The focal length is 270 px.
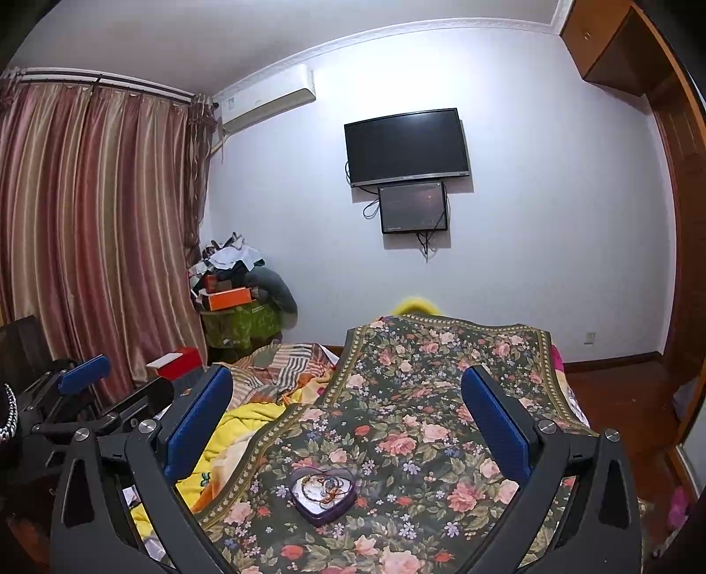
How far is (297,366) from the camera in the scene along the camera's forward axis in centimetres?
121.7

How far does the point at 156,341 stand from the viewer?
5.005ft

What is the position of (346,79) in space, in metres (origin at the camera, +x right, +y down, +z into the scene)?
(0.017, -1.496, 1.490)

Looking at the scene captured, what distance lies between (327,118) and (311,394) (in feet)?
5.633

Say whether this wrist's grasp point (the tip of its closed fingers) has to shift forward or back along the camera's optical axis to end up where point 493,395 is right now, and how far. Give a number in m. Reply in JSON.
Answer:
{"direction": "back", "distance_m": 0.039}

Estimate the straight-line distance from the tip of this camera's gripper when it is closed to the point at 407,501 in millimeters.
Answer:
340

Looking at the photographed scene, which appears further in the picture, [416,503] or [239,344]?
[239,344]

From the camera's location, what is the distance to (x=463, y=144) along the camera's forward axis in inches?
50.88

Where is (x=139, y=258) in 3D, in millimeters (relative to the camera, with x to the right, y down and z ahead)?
(-1385, -225, 1456)

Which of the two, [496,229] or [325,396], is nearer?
[325,396]

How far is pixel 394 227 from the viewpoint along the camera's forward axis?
154.6cm

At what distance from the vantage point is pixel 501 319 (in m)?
1.478

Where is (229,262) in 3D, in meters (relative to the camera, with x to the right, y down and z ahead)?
(-0.761, -0.197, 1.692)

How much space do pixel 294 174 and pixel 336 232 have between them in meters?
0.530

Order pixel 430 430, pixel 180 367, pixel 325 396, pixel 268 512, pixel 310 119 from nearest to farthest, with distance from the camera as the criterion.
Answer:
pixel 268 512
pixel 430 430
pixel 325 396
pixel 180 367
pixel 310 119

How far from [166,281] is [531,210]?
7.885 ft

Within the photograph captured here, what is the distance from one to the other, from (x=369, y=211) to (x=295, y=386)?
112.1 centimetres

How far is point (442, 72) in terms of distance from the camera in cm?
125.3

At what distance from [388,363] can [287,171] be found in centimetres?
156.1

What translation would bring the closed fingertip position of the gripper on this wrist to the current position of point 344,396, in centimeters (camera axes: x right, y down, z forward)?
(0.1, 24.6, 57.7)

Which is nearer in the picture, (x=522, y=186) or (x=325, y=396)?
(x=325, y=396)

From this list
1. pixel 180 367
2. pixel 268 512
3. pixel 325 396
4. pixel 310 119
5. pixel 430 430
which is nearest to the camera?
pixel 268 512

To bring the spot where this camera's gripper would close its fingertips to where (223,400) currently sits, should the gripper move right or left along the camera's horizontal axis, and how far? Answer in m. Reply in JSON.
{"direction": "left", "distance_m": 0.053}

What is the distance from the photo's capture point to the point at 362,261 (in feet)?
5.700

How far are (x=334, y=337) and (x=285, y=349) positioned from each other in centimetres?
65.7

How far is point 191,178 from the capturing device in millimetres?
1836

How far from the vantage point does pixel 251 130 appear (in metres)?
1.847
